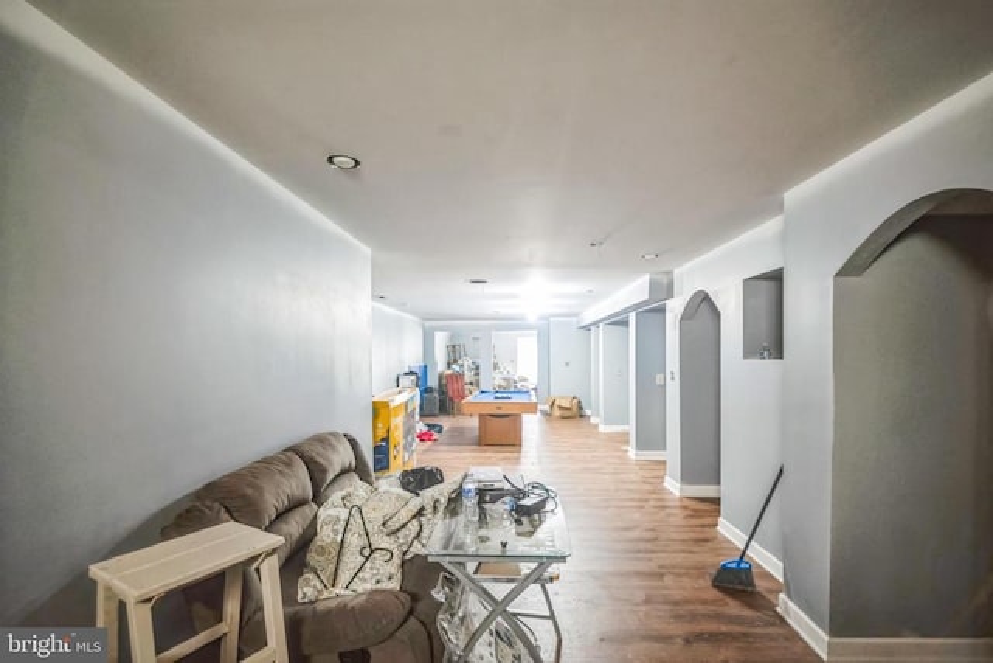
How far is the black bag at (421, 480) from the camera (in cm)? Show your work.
Endpoints: (399, 484), (443, 473)
Actual size ~ 32.0 cm
Size in pixels = sqrt((443 - 399)**2 + (484 - 473)**2) = 45 px
Focal length ~ 420 px
Distance = focal length * actual size / size in pixels = 420 * 32.0 / 45 = 298.7 cm
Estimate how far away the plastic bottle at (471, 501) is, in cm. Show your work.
Endpoints: (468, 474), (472, 522)
Actual size ~ 25.0 cm
Size in pixels = sqrt((472 - 468)**2 + (522 - 474)**2) = 48 px
Distance = focal length * actual size / size in pixels = 420 * 25.0 / 48 = 218.8 cm
